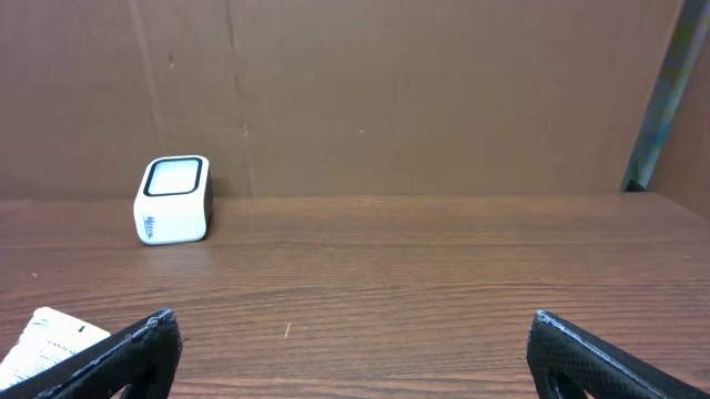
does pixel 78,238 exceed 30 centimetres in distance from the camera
Yes
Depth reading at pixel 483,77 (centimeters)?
57.7
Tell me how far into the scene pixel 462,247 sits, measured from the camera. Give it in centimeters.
49.0
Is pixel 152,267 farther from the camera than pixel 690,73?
No
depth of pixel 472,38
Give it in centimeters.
55.3
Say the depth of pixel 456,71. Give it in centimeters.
57.3
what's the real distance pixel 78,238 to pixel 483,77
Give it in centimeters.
65.7
